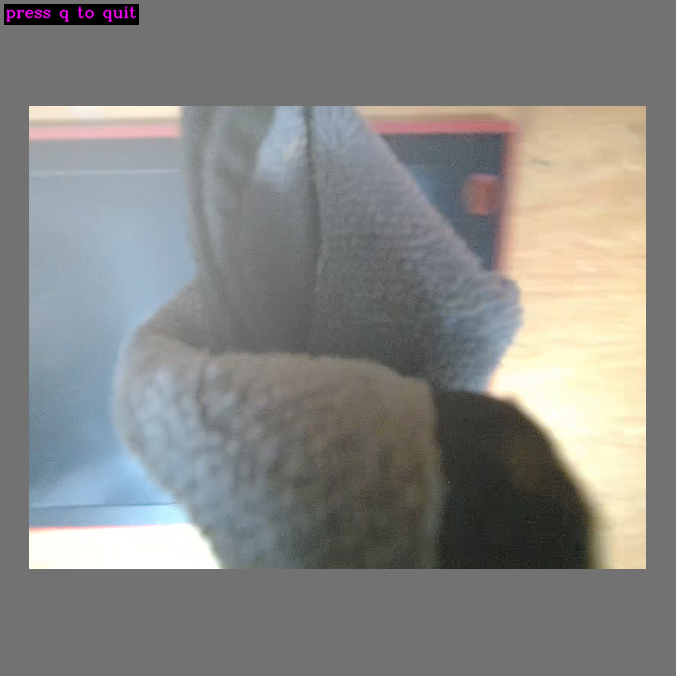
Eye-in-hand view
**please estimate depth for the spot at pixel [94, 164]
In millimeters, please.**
approximately 81 mm

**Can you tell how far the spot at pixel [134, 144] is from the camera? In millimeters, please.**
approximately 81 mm

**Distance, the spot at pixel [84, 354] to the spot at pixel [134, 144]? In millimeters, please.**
approximately 74 mm

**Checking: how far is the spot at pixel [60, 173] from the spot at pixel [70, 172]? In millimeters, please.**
approximately 3 mm

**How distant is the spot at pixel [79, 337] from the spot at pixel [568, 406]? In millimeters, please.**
approximately 200 mm

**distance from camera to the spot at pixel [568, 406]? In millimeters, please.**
approximately 118 mm

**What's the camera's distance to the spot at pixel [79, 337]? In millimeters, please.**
approximately 91 mm

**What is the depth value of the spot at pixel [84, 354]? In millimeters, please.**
approximately 92 mm

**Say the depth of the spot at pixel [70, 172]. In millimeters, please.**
approximately 81 mm

